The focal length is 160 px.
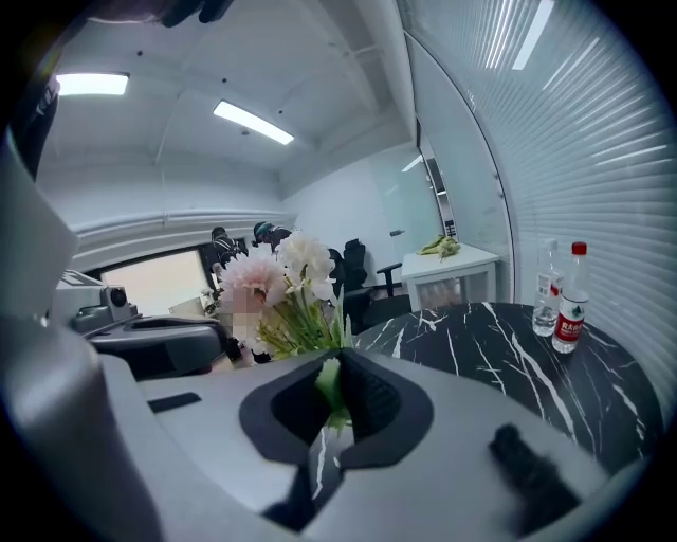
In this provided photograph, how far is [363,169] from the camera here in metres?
2.656

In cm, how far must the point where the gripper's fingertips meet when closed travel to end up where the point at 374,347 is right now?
40.7

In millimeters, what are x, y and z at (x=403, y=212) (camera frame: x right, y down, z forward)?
(1041, -985, 2528)

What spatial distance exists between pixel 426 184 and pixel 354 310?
2.446m

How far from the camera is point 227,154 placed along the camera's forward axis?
2202mm

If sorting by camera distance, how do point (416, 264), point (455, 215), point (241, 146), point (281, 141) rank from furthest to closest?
point (241, 146) > point (281, 141) > point (455, 215) > point (416, 264)

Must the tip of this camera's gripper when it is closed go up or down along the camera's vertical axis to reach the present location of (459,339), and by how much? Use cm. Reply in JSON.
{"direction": "down", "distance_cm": 13.5}

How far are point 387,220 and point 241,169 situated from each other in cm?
308.2

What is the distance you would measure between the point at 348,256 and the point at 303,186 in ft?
6.151

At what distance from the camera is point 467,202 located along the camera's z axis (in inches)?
39.81

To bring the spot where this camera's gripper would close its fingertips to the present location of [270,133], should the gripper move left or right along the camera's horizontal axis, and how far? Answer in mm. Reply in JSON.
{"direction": "left", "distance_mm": 997}

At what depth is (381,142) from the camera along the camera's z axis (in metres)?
2.405

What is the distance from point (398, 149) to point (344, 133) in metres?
1.170

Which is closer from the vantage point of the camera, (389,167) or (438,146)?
(438,146)

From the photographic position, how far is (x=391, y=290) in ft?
4.810

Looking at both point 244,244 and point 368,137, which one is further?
point 244,244

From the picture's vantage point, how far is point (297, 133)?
241.1cm

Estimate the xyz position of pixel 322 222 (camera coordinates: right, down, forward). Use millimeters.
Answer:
(-418, -992, 3245)

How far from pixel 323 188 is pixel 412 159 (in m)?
1.772

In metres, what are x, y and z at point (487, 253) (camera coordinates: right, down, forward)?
(0.947, -0.110, 0.832)

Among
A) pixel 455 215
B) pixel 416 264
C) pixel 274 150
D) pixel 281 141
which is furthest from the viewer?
pixel 274 150

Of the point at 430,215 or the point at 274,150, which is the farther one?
the point at 274,150

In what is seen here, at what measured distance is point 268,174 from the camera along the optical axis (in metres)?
3.219

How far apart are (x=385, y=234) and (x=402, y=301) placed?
1773 mm

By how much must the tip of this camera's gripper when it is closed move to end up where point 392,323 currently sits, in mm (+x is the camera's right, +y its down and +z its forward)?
(194, 142, 450)

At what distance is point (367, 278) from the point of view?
10.224ft

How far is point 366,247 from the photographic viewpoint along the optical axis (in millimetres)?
2968
